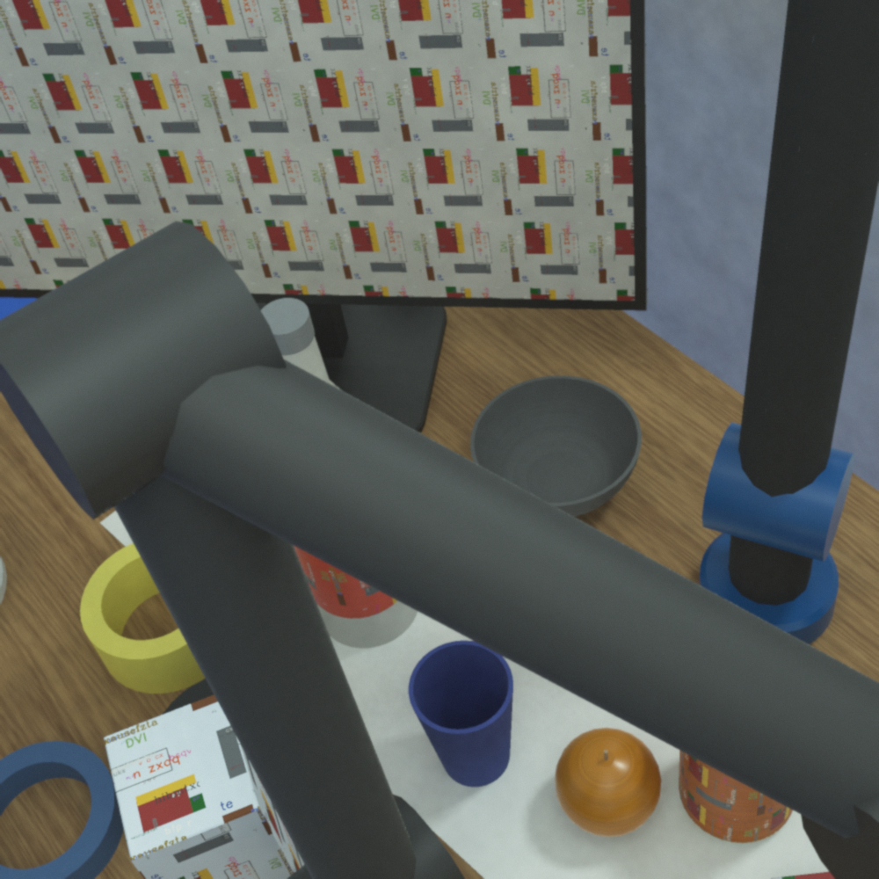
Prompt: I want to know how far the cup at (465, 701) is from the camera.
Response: 88.5 cm.

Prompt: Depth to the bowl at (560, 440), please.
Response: 105.7 cm.

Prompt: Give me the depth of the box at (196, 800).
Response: 69.0 cm.

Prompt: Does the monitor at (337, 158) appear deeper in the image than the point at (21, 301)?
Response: Nope.

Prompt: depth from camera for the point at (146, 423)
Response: 38.7 cm.

